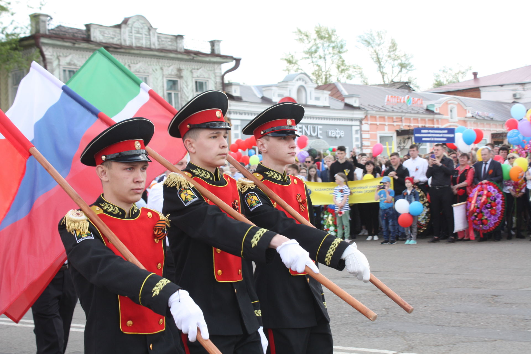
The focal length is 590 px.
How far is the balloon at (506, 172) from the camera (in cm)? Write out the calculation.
Edges: (505, 162), (507, 180)
True span: about 34.8 cm
Span in pixels = sqrt((507 - 505)^2 + (180 - 162)^2) = 18 px
Depth = focal length * true span / span in pixels = 590 * 34.8 / 18 = 1140.7 cm
